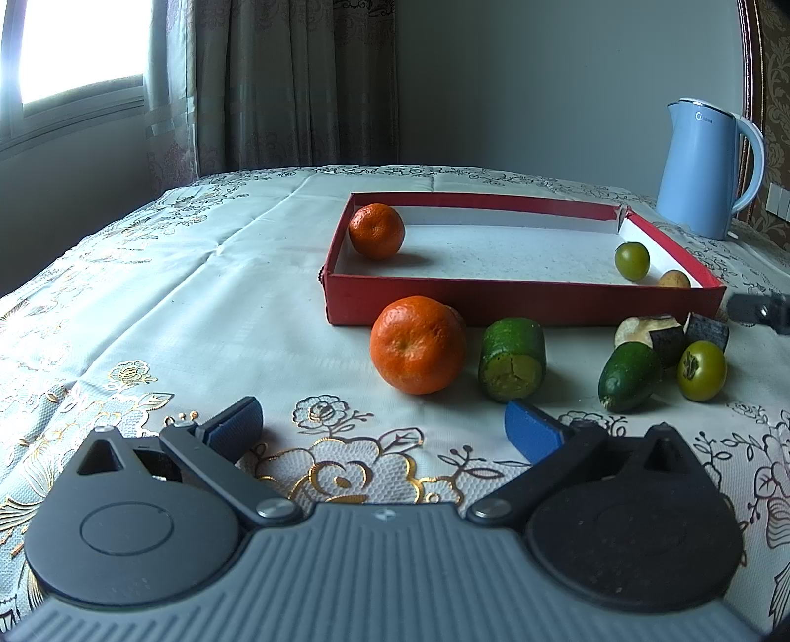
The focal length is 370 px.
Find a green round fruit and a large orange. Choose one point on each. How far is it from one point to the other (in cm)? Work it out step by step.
Green round fruit: pixel (632, 257), depth ~ 26.5 cm
Large orange: pixel (418, 341), depth ~ 15.9 cm
Difference across the image ~ 20.8 cm
Depth difference = 26.5 - 15.9 = 10.6 cm
Distance = sqrt(difference across the image**2 + depth difference**2) = sqrt(20.8**2 + 10.6**2) = 23.3 cm
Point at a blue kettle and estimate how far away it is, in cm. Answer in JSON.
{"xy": [681, 204], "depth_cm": 45.1}
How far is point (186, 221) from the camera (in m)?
0.413
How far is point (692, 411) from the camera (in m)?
0.144
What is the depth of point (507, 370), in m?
0.156
